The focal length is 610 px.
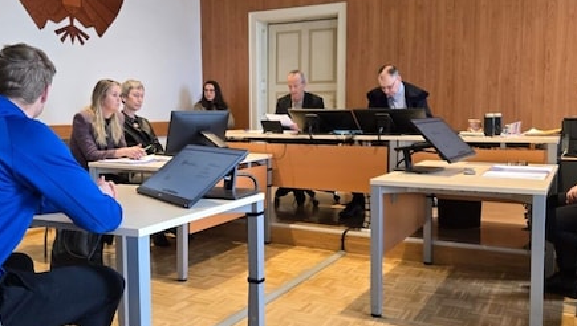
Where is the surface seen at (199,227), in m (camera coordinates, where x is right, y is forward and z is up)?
(-0.51, 3.46, -0.37)

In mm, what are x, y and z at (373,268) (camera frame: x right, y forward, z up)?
(396, 2892, -496)

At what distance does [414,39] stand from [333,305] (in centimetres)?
373

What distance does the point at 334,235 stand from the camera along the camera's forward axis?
13.6 ft

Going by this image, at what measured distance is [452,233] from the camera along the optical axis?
13.7 feet

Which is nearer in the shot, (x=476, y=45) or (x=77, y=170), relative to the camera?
(x=77, y=170)

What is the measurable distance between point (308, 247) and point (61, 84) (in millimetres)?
2653

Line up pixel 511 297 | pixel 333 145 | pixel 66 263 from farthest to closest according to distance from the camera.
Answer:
pixel 333 145, pixel 511 297, pixel 66 263

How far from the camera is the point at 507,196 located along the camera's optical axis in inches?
108

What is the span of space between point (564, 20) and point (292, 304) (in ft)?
13.0

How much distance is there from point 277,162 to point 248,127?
9.38ft

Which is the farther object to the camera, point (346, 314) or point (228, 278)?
point (228, 278)

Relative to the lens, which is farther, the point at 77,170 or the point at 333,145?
the point at 333,145

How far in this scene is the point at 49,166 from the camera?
1426 millimetres

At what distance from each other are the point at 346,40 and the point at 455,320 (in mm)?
4026

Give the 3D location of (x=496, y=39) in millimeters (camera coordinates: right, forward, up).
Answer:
(1911, 5785, 1143)

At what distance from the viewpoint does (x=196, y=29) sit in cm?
702

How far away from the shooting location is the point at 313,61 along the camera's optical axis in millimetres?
6723

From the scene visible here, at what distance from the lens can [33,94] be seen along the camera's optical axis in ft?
5.16

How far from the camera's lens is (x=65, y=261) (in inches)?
107

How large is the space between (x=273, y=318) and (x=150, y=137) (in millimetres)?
1948

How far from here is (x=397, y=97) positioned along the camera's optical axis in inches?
206

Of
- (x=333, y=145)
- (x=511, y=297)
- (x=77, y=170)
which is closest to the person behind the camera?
(x=77, y=170)
